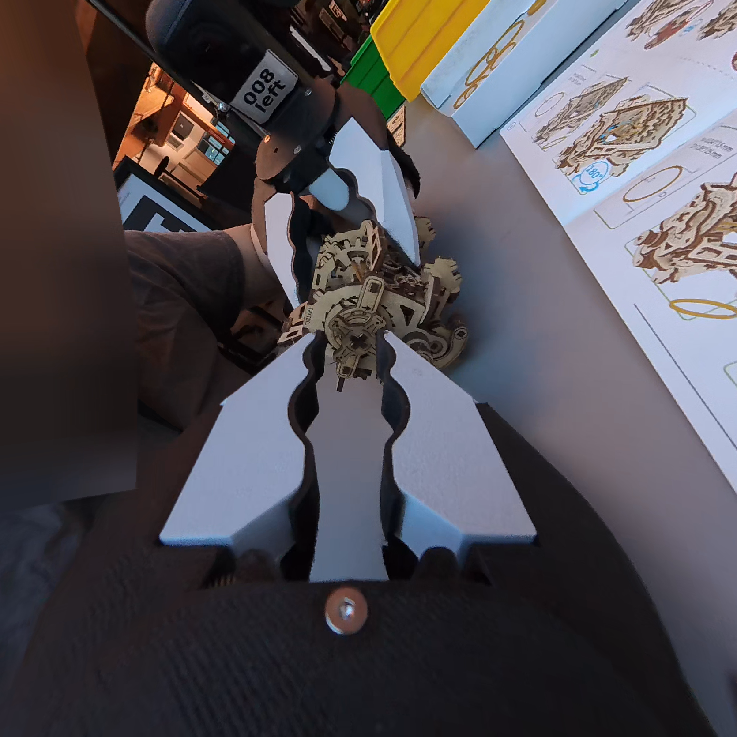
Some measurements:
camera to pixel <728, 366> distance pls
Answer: Estimated at 0.103 m.
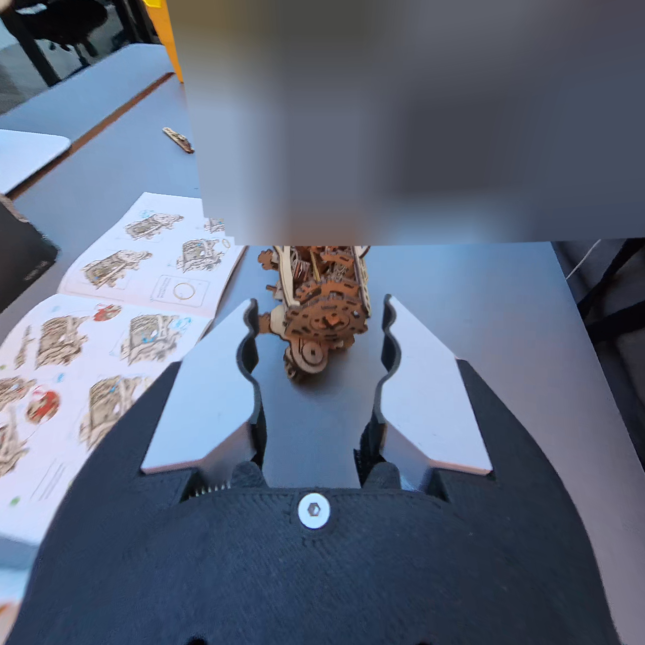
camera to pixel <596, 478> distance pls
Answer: Estimated at 0.163 m.
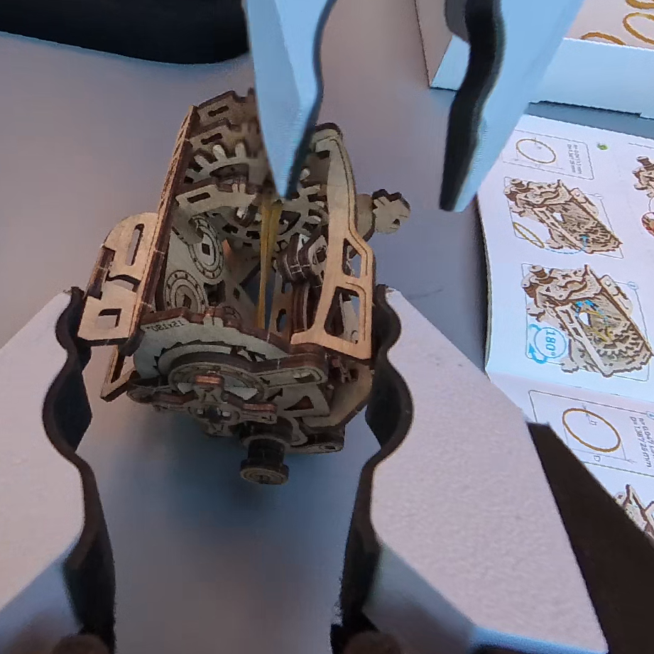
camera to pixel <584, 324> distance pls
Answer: Estimated at 0.231 m.
